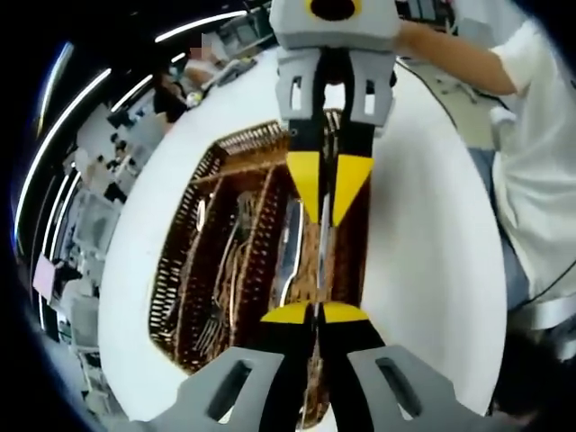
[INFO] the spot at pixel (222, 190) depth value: 21 cm
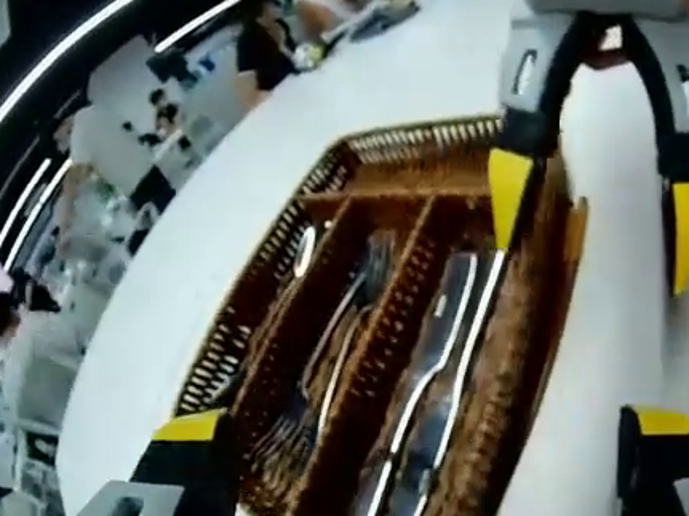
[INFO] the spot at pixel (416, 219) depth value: 27 cm
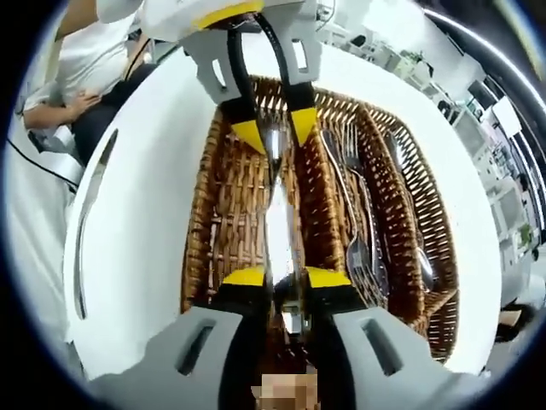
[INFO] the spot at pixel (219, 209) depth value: 15 cm
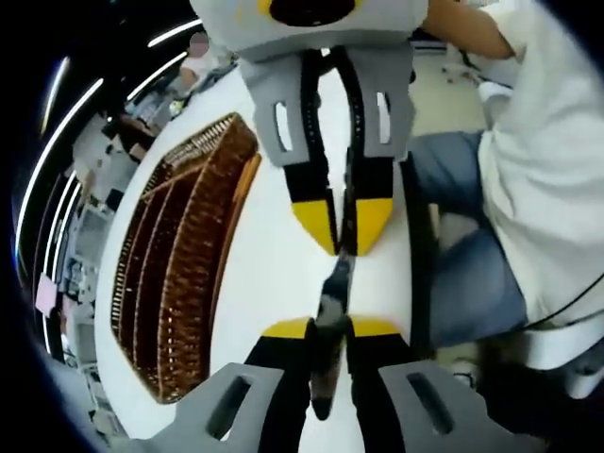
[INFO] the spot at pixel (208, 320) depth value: 15 cm
